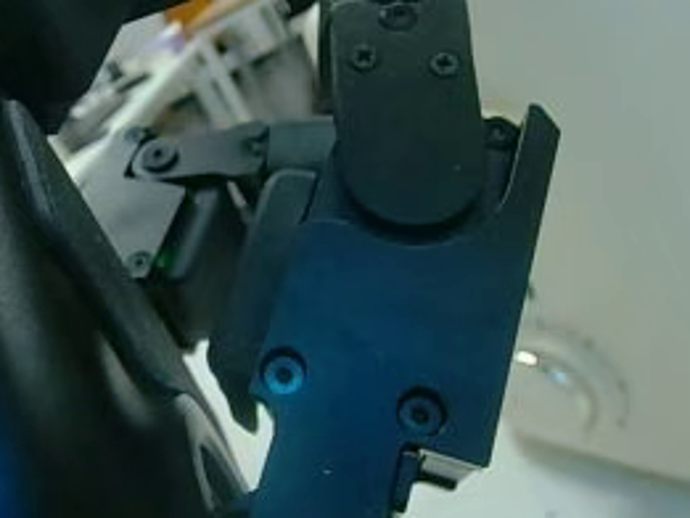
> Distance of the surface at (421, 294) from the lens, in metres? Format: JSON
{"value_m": 0.060}
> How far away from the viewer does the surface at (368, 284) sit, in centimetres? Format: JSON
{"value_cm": 6.0}
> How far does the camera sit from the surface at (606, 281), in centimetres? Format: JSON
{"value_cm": 24.0}
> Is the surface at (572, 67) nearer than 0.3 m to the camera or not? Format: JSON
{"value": true}
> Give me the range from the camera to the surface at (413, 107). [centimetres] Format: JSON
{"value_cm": 6.2}
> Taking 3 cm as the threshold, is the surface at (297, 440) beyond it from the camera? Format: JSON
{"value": true}
